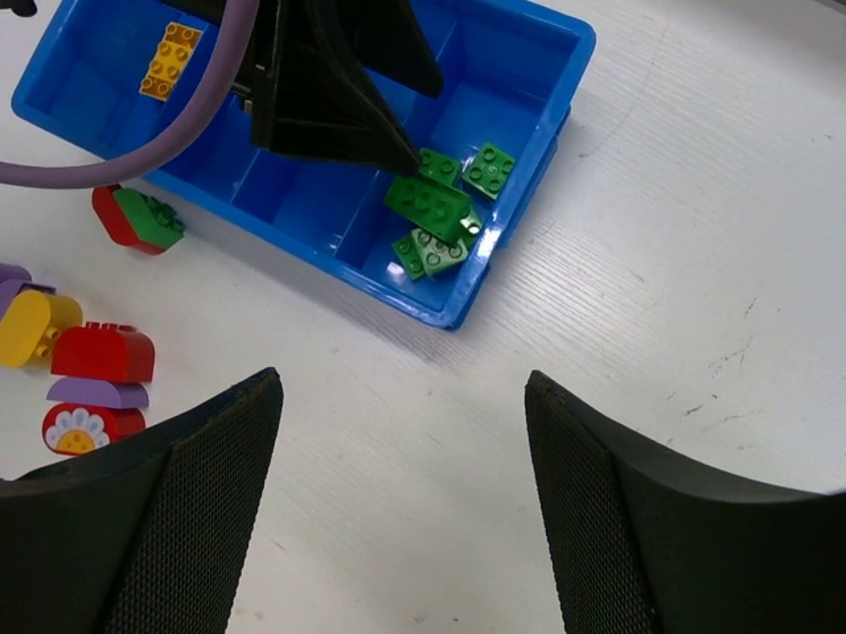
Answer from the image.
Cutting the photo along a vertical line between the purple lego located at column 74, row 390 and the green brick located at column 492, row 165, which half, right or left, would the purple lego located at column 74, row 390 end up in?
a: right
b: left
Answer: b
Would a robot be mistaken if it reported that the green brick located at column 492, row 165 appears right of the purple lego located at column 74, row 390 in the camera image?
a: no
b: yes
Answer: a
